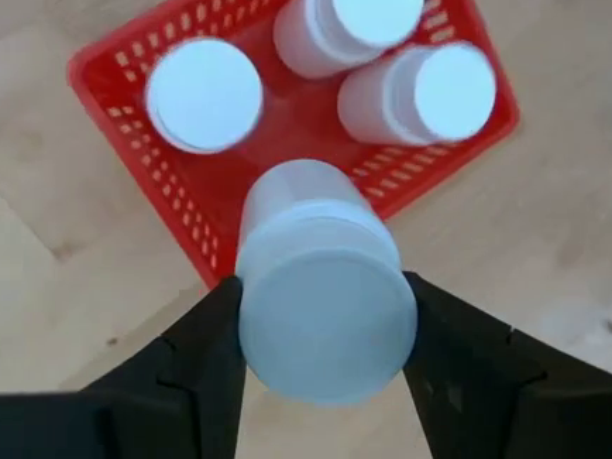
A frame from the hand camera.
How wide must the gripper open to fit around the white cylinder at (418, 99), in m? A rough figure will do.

Best guess: 0.04 meters.

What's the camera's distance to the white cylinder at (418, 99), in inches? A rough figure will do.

Depth: 7 inches.

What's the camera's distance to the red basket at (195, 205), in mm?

The camera is 195 millimeters from the red basket at (195, 205).

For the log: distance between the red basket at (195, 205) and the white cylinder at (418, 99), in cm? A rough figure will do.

Around 10 centimeters, point to point.

